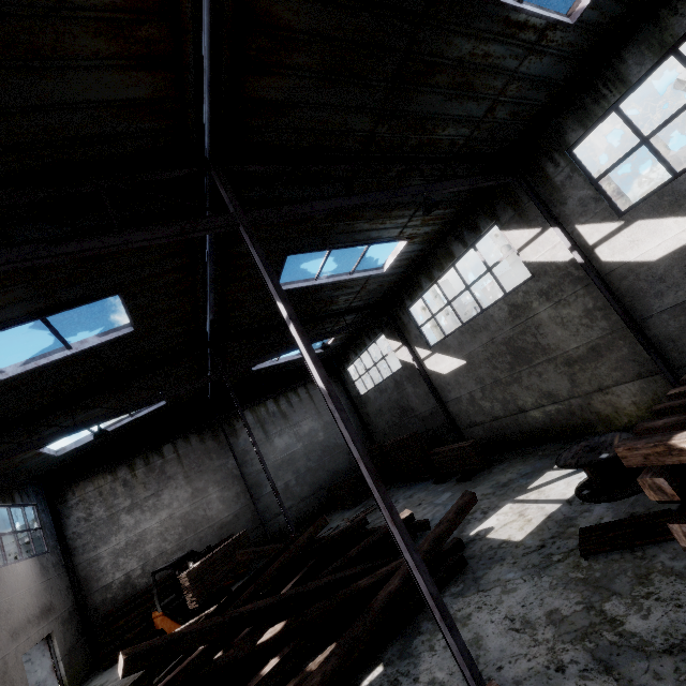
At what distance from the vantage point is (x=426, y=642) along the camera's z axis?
552 cm

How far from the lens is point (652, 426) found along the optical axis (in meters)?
3.74

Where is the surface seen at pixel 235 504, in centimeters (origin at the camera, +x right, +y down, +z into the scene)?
(-569, 852, 1811)

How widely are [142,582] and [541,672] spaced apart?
1779 cm

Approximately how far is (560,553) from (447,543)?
2525 millimetres

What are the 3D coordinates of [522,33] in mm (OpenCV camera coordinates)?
(3227, -5557, 6164)

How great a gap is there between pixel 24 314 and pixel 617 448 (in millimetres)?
9774

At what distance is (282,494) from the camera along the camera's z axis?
750 inches

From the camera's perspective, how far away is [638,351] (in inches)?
335

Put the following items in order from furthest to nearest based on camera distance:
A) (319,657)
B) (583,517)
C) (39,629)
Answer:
(39,629) > (583,517) > (319,657)

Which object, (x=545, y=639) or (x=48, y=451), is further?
(x=48, y=451)

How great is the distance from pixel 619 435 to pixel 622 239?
4.51 metres

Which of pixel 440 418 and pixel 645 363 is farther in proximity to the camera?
pixel 440 418

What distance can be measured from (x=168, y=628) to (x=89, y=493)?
828cm

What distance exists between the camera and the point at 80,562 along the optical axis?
1524 cm

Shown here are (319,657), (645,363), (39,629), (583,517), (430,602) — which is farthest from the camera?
(39,629)

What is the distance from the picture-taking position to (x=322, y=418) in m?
21.5

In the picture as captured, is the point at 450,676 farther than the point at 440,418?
No

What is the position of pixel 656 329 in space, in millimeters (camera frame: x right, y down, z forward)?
(7370, -315, 8062)

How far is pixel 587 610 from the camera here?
4543mm

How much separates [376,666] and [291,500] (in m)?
14.4

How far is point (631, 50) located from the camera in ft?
22.7

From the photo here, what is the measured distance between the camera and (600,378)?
31.0ft
